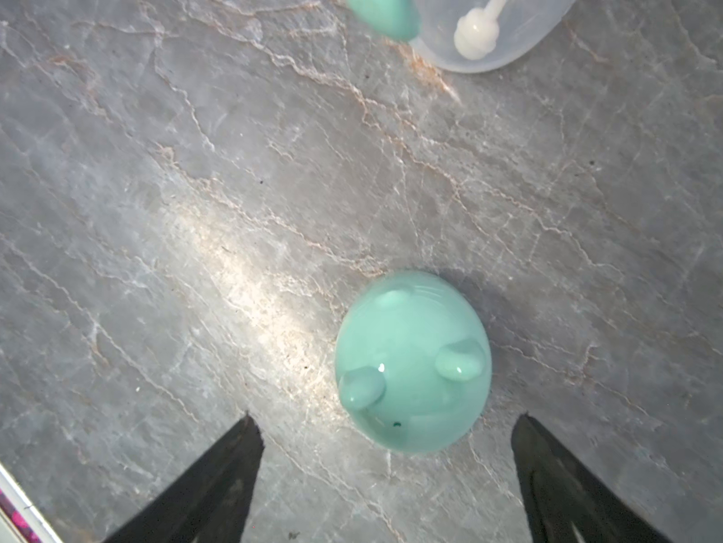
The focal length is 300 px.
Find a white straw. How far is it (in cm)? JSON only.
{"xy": [475, 30], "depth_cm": 13.1}
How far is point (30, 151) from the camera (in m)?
0.154
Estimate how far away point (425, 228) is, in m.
0.148
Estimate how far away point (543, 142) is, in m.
0.144
